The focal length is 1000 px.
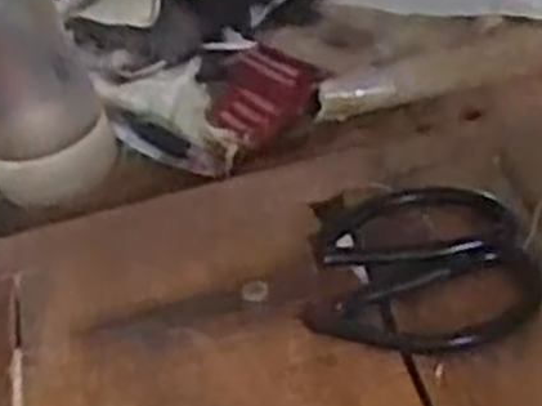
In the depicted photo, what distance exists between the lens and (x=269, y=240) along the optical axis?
521 mm

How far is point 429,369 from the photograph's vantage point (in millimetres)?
443

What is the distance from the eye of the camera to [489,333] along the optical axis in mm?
449

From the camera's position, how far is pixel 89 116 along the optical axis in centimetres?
65.9

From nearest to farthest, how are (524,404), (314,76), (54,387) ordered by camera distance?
(524,404)
(54,387)
(314,76)

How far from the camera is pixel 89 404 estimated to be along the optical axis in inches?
18.03

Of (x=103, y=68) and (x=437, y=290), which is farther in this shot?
(x=103, y=68)

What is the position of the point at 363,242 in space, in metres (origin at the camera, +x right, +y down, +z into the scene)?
(0.046, 0.020, 0.500)

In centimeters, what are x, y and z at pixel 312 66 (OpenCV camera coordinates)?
(2.8, -9.4, 69.0)

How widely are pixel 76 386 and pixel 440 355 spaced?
16.7 centimetres

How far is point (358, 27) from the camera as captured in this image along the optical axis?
71.5 cm

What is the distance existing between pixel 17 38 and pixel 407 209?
0.26 metres

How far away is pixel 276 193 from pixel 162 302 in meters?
0.09

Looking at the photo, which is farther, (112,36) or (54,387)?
(112,36)

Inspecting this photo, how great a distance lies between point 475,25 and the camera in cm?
68.2

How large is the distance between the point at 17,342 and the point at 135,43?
0.28 metres

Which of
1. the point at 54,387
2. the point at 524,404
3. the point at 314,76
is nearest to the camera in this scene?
the point at 524,404

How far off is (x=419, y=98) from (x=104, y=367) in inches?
10.86

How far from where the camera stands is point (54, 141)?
65.4 cm

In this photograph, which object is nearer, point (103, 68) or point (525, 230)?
point (525, 230)

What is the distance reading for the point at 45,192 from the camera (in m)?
0.64

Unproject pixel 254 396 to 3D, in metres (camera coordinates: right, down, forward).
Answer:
(-0.007, 0.086, 0.449)

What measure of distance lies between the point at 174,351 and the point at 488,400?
0.14m
